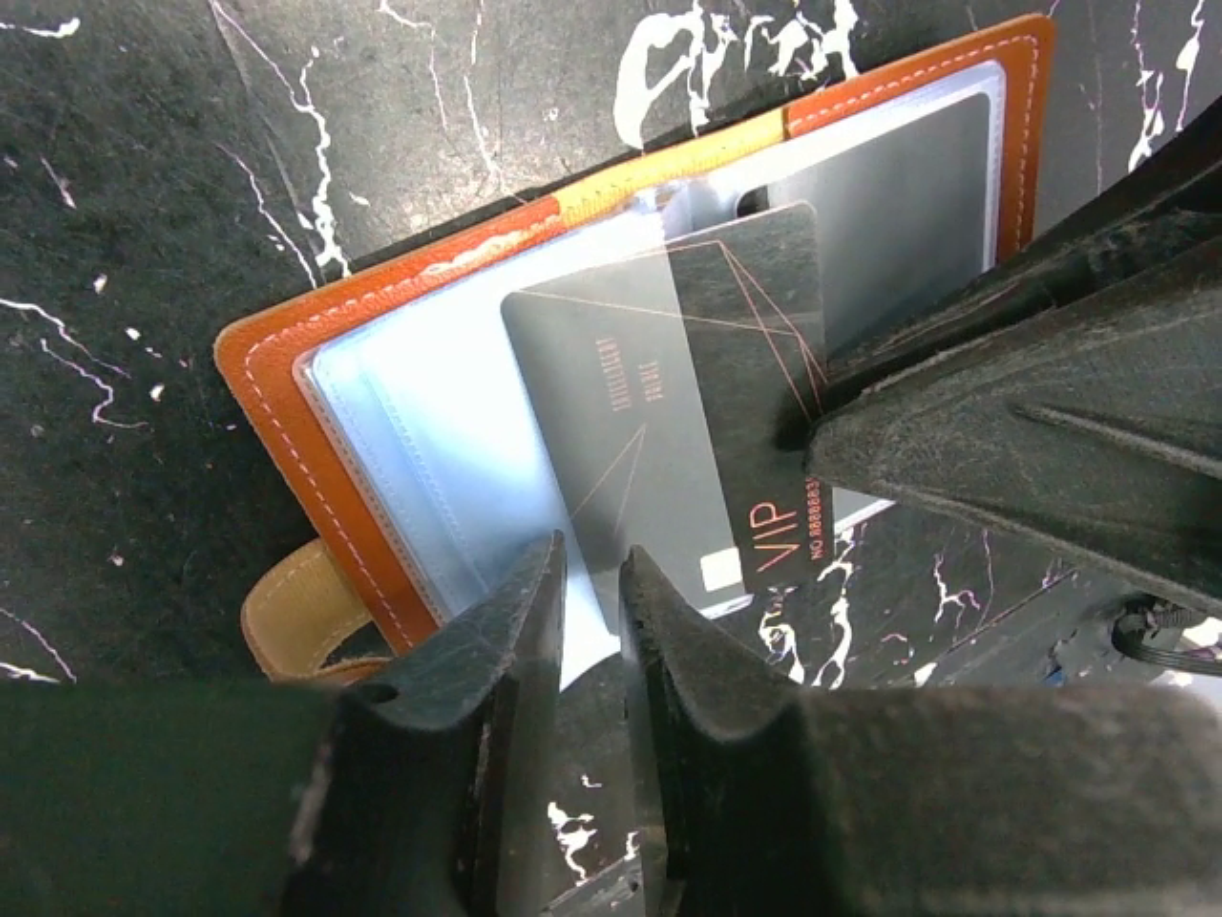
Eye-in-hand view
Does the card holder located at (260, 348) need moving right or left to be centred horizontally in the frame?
Right.
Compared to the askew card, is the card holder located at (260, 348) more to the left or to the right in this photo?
Left.
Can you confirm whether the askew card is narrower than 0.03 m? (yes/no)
No.
